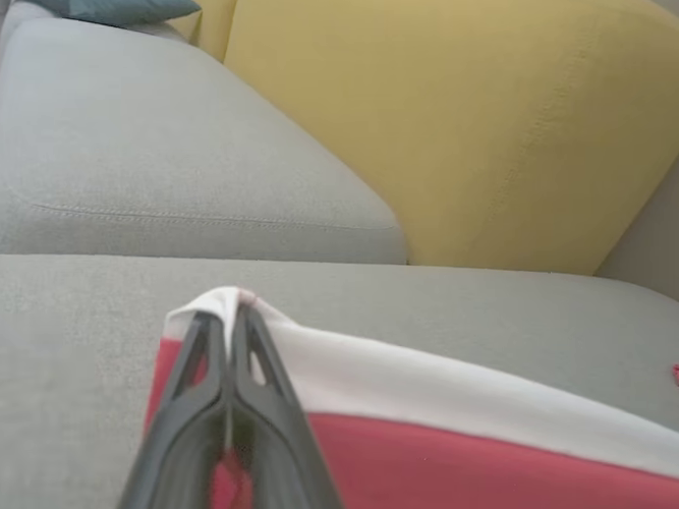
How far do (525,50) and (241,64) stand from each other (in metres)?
0.906

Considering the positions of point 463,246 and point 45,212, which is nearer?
point 45,212

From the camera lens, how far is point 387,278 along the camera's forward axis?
47.8 centimetres

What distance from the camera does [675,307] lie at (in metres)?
0.697

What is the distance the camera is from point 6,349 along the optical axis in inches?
9.40

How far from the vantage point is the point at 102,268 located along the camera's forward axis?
34.4 centimetres

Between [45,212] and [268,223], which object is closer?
[45,212]

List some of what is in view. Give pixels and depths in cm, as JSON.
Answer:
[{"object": "yellow backrest", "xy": [458, 94], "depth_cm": 74.3}]

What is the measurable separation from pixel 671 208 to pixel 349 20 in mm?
605

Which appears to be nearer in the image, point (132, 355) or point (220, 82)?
point (132, 355)

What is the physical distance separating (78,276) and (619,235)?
2.632ft

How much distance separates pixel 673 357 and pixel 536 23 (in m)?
0.413

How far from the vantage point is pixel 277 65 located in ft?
3.937

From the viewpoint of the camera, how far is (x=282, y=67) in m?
1.171

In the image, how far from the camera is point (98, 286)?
1.054 feet

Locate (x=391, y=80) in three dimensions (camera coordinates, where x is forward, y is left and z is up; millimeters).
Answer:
(860, -80, 282)

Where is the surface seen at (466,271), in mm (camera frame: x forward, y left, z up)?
(578, -133, -19)

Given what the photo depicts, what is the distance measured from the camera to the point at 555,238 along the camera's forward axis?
765 mm
